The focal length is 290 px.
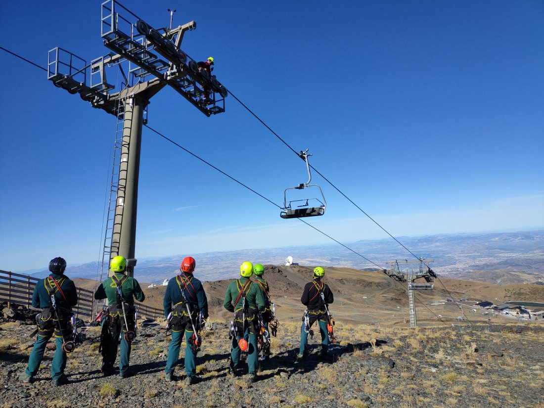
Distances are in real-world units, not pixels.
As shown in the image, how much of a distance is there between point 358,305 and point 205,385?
53090mm

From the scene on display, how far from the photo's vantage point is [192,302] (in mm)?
6523

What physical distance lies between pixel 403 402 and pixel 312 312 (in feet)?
9.90

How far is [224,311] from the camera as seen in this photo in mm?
46062

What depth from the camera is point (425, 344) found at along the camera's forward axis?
11047mm

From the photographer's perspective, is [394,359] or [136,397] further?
[394,359]

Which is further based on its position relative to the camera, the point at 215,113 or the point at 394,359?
the point at 215,113

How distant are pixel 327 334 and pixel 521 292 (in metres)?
88.4

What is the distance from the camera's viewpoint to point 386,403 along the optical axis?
6.10 m

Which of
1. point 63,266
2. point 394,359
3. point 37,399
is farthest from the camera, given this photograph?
point 394,359

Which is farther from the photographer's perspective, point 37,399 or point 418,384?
point 418,384

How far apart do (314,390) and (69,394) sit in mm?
4962

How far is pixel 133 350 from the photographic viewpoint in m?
9.00

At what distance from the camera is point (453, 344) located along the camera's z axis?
1107 cm

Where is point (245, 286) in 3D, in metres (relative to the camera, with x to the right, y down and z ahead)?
(-0.64, 1.98, 7.05)

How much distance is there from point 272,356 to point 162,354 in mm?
3234

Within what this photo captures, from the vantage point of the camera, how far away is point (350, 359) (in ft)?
28.8

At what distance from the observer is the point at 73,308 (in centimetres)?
1783

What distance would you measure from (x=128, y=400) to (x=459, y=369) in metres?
8.65

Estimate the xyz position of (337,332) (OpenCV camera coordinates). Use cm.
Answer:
(297, 588, 1339)

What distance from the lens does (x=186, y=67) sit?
41.1ft

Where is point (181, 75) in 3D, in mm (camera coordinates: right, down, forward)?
(-3894, -5526, 12641)

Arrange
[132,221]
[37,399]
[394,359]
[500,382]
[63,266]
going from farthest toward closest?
[132,221], [394,359], [500,382], [63,266], [37,399]
